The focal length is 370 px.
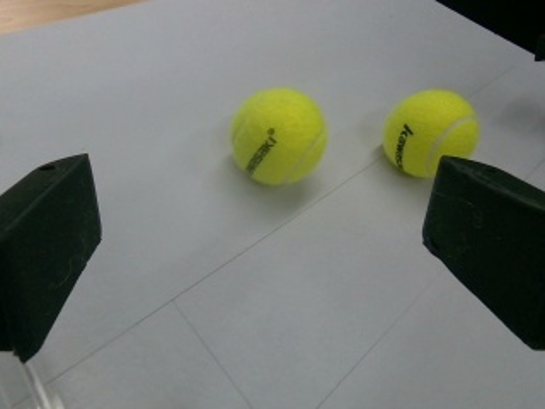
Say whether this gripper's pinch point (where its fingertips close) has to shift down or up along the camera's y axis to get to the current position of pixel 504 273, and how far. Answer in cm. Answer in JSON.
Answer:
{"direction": "down", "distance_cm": 1.8}

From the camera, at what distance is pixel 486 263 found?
0.080 m

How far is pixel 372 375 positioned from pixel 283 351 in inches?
2.00

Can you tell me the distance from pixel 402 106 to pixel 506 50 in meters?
0.325

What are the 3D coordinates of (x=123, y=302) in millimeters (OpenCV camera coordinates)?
(-82, 54, 197)

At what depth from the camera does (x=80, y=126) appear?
0.870 feet

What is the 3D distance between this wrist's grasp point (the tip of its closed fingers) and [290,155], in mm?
128

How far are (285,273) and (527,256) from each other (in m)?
0.169

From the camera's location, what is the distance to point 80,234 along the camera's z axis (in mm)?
81

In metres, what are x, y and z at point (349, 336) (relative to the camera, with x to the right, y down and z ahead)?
(0.044, 0.077, 0.219)

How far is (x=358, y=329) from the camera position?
0.732 ft

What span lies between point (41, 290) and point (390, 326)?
0.207 m

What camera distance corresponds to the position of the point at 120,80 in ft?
1.002

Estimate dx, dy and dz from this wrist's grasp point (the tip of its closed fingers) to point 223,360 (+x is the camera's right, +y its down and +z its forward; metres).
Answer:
(-0.020, 0.087, 0.085)

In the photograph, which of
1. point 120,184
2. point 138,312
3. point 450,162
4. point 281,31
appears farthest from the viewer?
point 281,31

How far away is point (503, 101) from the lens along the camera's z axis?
424 millimetres

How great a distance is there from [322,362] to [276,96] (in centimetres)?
16.0

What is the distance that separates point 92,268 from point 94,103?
0.148 meters

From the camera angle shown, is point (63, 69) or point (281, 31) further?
point (281, 31)

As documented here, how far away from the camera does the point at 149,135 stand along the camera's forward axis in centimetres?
27.5

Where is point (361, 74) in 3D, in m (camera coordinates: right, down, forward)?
(0.092, -0.136, 0.394)

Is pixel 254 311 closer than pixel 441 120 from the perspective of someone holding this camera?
Yes

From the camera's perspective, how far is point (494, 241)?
7.8 centimetres

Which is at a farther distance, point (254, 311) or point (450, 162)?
point (254, 311)

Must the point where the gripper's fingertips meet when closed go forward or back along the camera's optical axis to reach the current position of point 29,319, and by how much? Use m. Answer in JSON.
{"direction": "back", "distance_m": 0.044}

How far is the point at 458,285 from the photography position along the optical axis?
0.855 feet

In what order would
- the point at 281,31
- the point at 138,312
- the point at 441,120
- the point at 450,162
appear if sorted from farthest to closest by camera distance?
the point at 281,31
the point at 441,120
the point at 138,312
the point at 450,162
